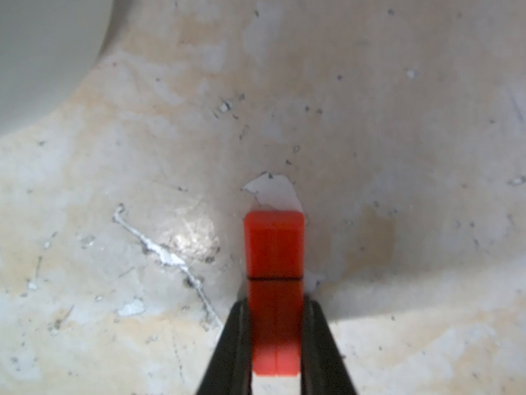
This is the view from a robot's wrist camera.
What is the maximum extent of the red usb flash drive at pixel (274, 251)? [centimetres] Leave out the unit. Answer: 4.8
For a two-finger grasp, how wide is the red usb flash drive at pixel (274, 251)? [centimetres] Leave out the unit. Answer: 1.6
